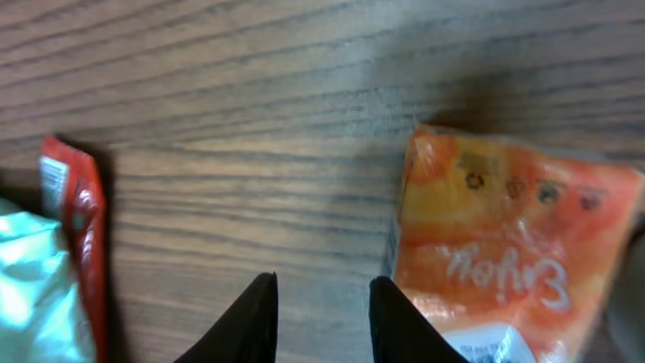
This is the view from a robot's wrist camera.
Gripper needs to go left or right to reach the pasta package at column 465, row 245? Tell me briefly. Going by the photo, right.
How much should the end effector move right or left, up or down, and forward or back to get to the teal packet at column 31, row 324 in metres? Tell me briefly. Travel 0.111 m to the left, 0.041 m down and 0.024 m forward.
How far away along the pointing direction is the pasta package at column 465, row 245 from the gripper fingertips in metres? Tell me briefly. Looks like 0.008 m.
